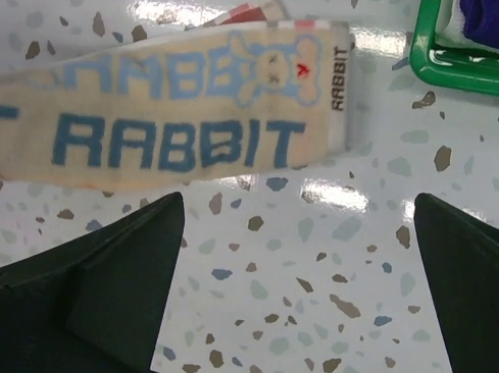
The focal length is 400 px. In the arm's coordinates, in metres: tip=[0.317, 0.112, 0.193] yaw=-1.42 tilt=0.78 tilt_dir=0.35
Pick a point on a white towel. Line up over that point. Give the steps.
White towel: at (455, 3)
Where the gripper would land: (344, 151)
Gap right in the image ≈ 0.074 m
Gap up in the image ≈ 0.100 m
Image right, in the arm's axes = (cos(yaw), sin(yaw)) = (cos(-1.42), sin(-1.42)) = (0.150, -0.989)
Image up, in the arm's axes = (-sin(yaw), cos(yaw)) = (0.989, 0.150)
Move = gap right × image right + gap up × image up = 0.074 × (0.150, -0.989) + 0.100 × (0.989, 0.150) = (0.110, -0.058) m
Target = tip + move = (0.317, 0.112) + (0.110, -0.058) = (0.427, 0.054) m
Length of the move = √(0.110² + (-0.058)²) = 0.124 m
Lined up before moving (within 0.02 m)? 0.124 ≥ 0.02, so no
